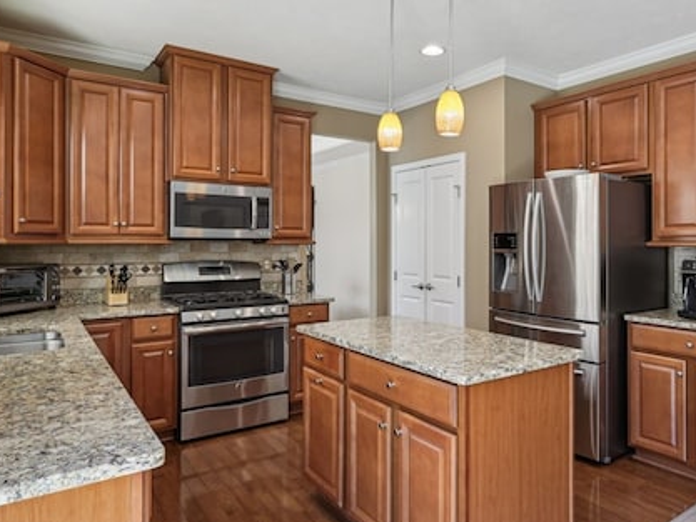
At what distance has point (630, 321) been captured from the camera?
308 cm

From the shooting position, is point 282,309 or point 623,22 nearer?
point 623,22

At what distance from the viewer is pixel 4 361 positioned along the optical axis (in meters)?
2.13

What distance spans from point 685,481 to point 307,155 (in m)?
3.44

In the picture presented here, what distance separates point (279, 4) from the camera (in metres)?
2.96

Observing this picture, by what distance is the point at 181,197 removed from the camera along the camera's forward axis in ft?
12.6

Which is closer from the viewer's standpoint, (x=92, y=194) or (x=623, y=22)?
(x=623, y=22)

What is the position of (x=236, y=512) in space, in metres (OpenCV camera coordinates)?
(-0.54, 1.24, 2.75)

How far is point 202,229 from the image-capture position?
3930 millimetres

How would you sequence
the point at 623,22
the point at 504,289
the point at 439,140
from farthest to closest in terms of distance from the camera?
1. the point at 439,140
2. the point at 504,289
3. the point at 623,22

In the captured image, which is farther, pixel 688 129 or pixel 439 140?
pixel 439 140

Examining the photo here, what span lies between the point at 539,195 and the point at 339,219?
12.0 feet

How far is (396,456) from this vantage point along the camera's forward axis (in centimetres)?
211

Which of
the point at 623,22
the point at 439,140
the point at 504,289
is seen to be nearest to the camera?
the point at 623,22

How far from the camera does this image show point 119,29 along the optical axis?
3.45 metres

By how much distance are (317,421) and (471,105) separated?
2691mm

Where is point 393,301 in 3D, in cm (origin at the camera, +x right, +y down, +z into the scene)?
(44, 38, 505)

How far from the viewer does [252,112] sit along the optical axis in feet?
13.2

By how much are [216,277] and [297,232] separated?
2.39 feet

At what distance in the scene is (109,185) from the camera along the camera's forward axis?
12.2 ft

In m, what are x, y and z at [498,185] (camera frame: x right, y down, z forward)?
(1.08, -0.54, 3.66)

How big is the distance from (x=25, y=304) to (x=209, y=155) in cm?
146

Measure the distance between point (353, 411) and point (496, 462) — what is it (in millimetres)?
717
